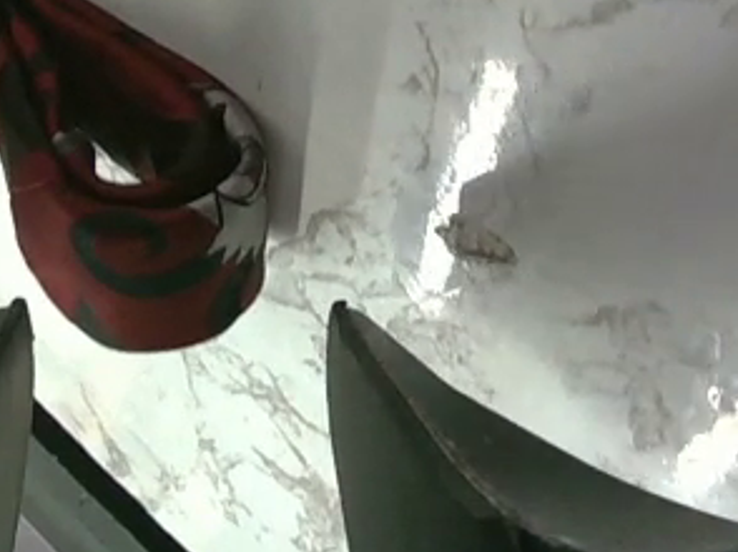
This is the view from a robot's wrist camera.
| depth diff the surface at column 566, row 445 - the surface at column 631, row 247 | 34 millimeters |
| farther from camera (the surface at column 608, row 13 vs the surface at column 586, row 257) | the surface at column 586, row 257 |
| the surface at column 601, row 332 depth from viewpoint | 141 millimeters |
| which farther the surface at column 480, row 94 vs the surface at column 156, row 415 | the surface at column 156, row 415 |
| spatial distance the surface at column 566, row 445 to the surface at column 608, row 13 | 76 millimeters |
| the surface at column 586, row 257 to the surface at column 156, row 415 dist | 176 millimeters |
